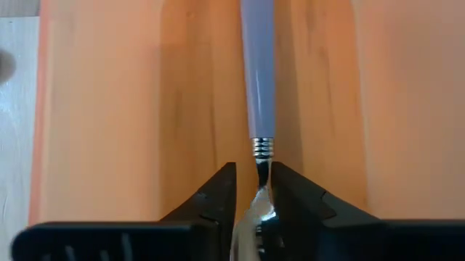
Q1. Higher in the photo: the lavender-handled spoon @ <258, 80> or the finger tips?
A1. the lavender-handled spoon @ <258, 80>

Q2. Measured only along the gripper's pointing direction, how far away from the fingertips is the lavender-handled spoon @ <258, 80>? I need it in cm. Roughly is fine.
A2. 1 cm

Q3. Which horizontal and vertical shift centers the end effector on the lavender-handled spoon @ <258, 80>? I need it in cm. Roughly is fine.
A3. right: 0 cm / up: 4 cm

